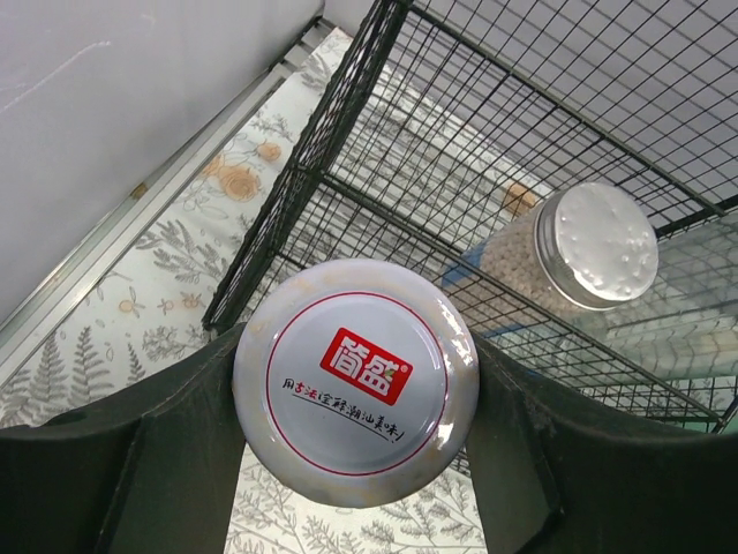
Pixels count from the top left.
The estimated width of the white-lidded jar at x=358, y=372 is 0.06 meters.
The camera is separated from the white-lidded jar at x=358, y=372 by 0.11 meters.
